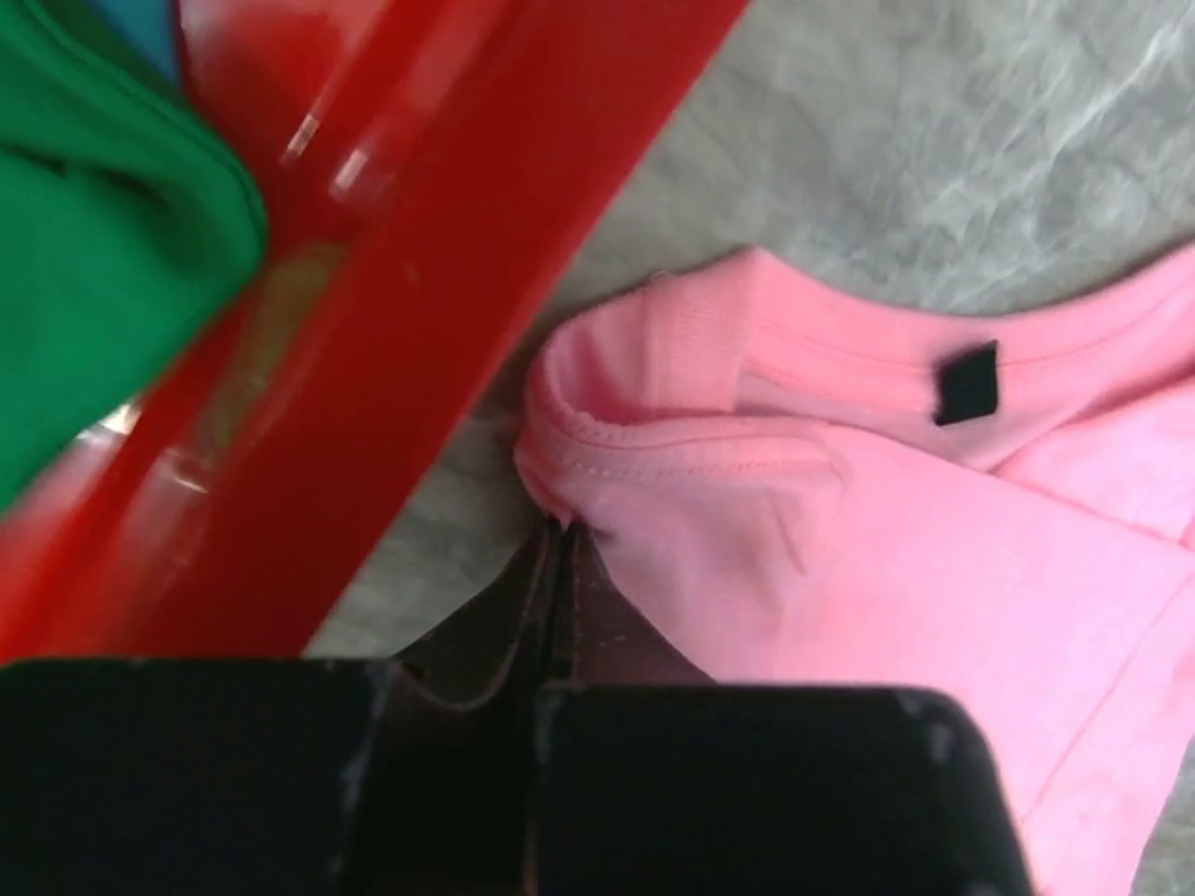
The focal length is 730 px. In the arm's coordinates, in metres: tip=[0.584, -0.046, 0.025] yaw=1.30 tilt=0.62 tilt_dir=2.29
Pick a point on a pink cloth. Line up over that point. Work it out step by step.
Pink cloth: at (732, 419)
Where the gripper would land: (565, 539)
Offset right in the picture: about 0.035 m
Offset up in the picture: about 0.023 m
Picture right, in the arm's axes = (cos(yaw), sin(yaw)) = (cos(1.30), sin(1.30)) = (0.267, 0.964)
Picture up, in the arm's axes = (-sin(yaw), cos(yaw)) = (-0.964, 0.267)
Move = offset right * picture right + offset up * picture up = 0.035 * (0.267, 0.964) + 0.023 * (-0.964, 0.267) = (-0.013, 0.040) m
Target = tip + move = (0.584, -0.046) + (-0.013, 0.040) = (0.571, -0.006) m
Length of the move = sqrt((-0.013)^2 + 0.040^2) = 0.042 m
Lined up before moving (within 0.02 m)? 0.042 >= 0.02, so no
